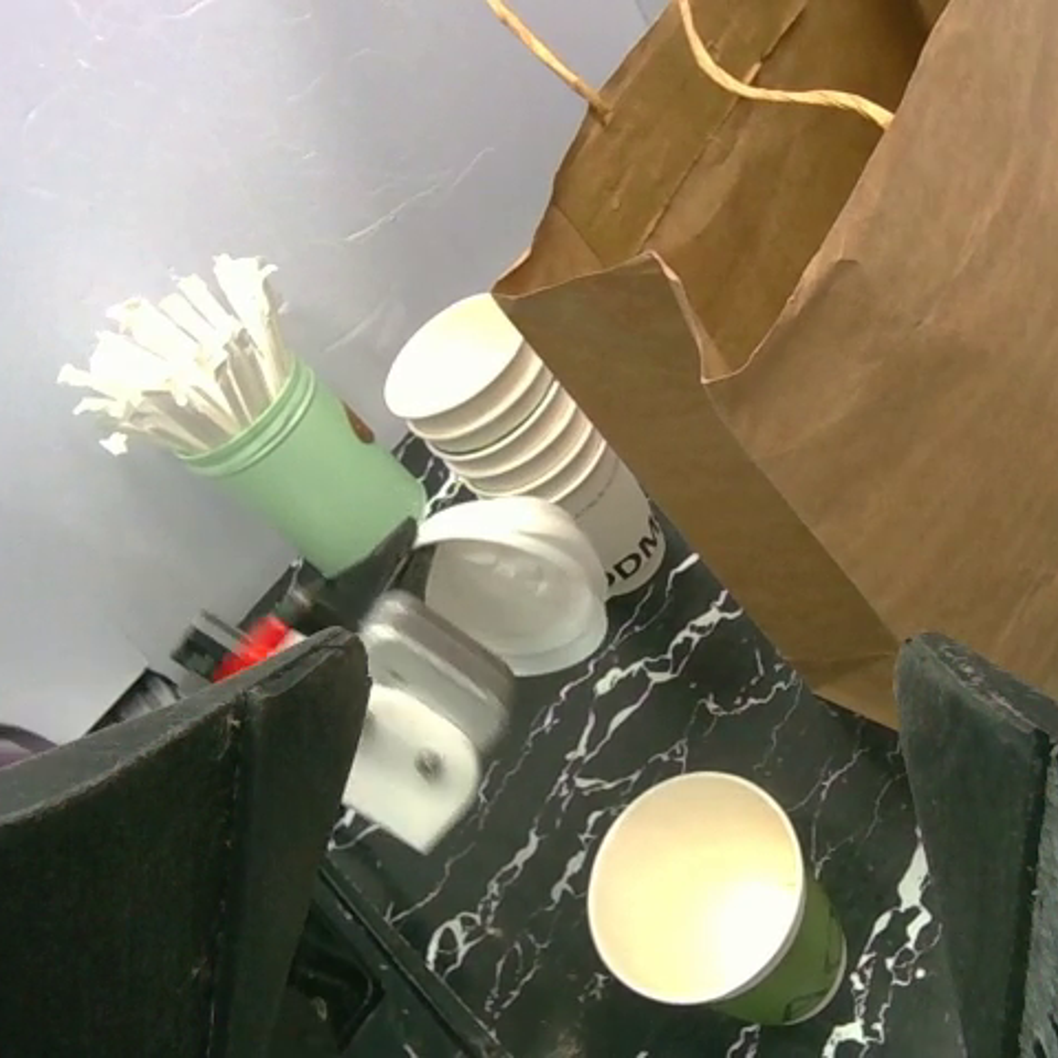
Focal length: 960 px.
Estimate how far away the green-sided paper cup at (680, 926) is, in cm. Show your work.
Actual span ≈ 8.3 cm
Edges: (606, 963), (804, 866)
Span in pixels = √((804 − 606)² + (963 − 866)²) = 220 px
Distance from the camera = focal length × actual span / span in pixels = 960 × 8.3 / 220 = 36.2 cm
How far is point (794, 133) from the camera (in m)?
0.398
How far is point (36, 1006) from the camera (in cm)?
7.2
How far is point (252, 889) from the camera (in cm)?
11.0
